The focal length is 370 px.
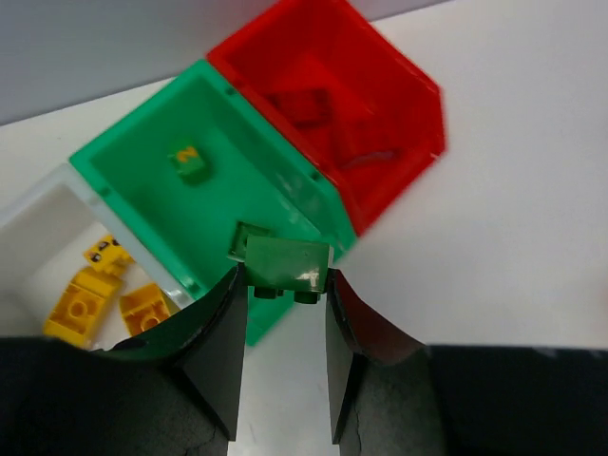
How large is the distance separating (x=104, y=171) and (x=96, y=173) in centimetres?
1.8

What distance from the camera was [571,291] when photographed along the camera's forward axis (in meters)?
0.34

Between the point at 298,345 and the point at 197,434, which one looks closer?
the point at 197,434

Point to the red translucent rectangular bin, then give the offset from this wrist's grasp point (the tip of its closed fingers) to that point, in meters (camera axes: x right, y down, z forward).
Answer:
[399, 123], offset (0.090, -0.110, 0.174)

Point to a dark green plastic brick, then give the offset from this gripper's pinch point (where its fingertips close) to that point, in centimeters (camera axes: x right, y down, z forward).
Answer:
(287, 261), offset (0.1, -0.7, -2.0)

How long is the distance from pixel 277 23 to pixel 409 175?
15.9 cm

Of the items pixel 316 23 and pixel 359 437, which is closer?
pixel 359 437

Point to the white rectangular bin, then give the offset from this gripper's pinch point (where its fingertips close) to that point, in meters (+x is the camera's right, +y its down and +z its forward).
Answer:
[44,218], offset (-0.178, -0.026, 0.112)

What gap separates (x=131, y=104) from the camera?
0.34 metres

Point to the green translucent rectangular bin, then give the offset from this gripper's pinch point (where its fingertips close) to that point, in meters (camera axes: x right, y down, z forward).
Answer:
[247,142], offset (-0.039, -0.088, 0.150)

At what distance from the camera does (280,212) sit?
1.076 feet

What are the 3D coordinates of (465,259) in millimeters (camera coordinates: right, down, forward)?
(150, 27, 341)

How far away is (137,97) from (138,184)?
0.318 ft

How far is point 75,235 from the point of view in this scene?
305mm

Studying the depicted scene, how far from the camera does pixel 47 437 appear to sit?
0.097 feet

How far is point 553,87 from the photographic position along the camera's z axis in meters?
0.38

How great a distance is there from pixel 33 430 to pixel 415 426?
3.1 cm

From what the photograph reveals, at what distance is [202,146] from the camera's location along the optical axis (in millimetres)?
329

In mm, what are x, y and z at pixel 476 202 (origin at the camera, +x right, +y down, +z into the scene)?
(165, -26, 353)

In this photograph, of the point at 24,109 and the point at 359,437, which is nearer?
the point at 359,437

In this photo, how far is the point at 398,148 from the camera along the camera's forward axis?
1.037 feet
